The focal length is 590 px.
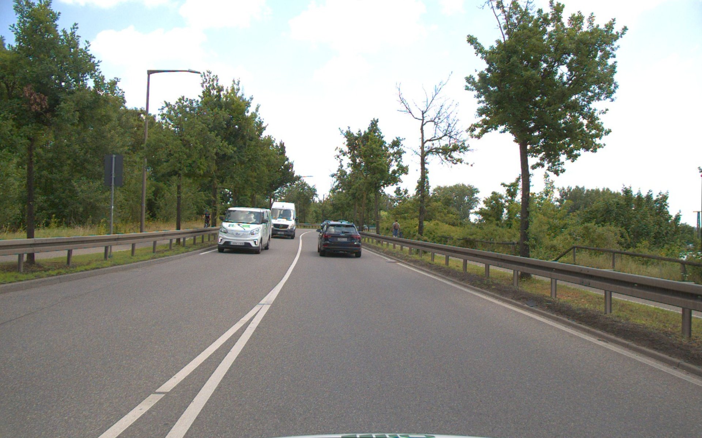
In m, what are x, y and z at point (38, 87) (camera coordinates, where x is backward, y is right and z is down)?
(-14.16, -7.62, -2.94)

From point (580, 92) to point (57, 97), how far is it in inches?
485

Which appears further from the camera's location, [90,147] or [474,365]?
[90,147]

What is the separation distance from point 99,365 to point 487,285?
939 cm

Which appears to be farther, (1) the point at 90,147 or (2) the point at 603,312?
(1) the point at 90,147

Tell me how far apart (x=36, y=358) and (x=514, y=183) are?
2963cm

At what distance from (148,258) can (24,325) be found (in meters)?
10.3

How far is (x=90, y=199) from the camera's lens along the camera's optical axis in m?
29.2

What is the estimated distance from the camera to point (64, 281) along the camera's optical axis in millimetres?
13098

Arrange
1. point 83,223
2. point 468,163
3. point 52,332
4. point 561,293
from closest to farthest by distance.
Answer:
point 52,332 < point 561,293 < point 468,163 < point 83,223

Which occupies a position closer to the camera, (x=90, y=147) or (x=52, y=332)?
(x=52, y=332)

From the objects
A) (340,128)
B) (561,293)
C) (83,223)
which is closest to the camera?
(561,293)

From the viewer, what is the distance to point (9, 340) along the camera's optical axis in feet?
23.5

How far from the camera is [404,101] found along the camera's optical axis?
87.0ft

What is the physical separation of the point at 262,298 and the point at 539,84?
883 cm

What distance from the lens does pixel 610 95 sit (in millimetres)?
13474

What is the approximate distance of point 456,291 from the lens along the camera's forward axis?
13.1 meters

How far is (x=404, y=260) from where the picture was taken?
2259cm

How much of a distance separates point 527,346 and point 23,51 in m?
12.2

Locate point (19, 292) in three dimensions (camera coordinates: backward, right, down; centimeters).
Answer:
(-1137, -649, 143)

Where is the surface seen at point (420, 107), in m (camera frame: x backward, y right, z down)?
(-27.45, 2.95, -4.79)

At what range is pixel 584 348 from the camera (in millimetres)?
7261

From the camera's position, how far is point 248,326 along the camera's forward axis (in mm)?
8235
